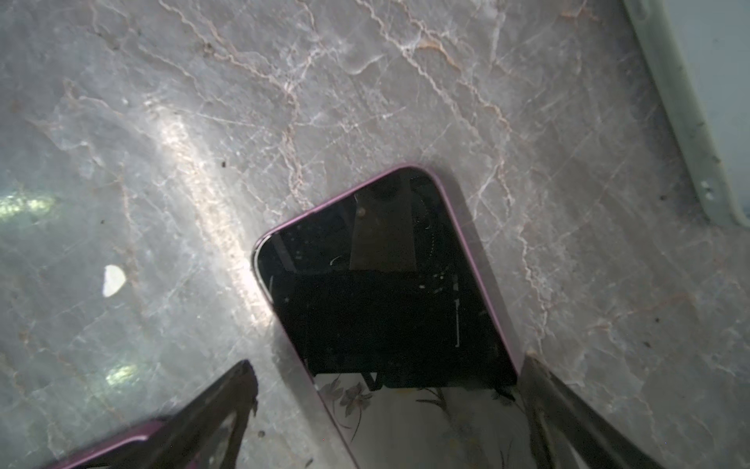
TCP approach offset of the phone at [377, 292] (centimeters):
1.9
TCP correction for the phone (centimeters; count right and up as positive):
(-0.2, 1.9)
